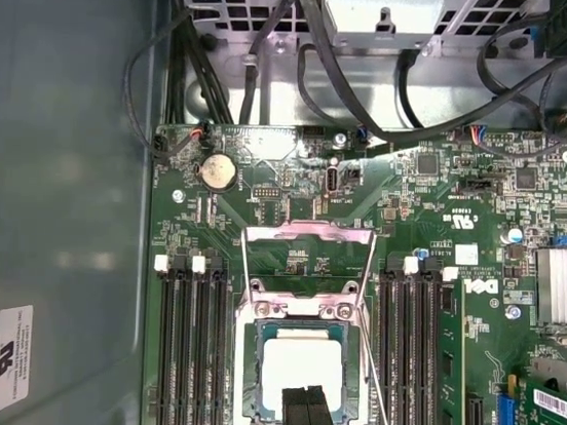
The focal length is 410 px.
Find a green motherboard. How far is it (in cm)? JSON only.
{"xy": [391, 242], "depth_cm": 23.7}
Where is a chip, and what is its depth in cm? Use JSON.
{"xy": [428, 162], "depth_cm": 24.0}
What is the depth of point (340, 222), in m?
0.240
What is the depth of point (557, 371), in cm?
19.1
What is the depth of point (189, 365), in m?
0.231
